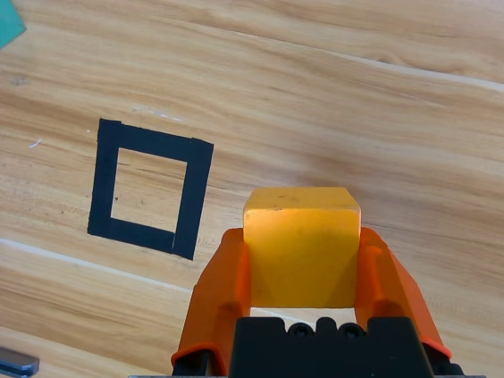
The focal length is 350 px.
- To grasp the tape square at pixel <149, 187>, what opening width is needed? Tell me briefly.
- Around 10.1 cm, I'd say.
